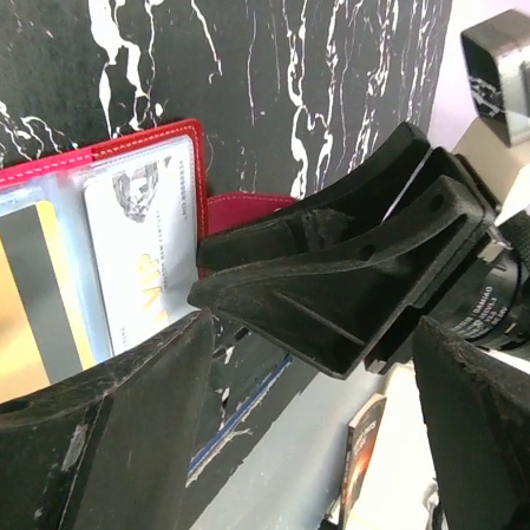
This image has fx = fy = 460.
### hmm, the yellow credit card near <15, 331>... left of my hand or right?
It's left for the yellow credit card near <15, 331>.

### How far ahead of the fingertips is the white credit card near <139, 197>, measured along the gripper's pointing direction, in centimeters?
About 5.1 centimetres, forward only.

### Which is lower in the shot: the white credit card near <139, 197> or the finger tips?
In the shot, the finger tips appear lower than the white credit card near <139, 197>.

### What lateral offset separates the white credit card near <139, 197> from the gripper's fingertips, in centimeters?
6.6 centimetres to the left or so.

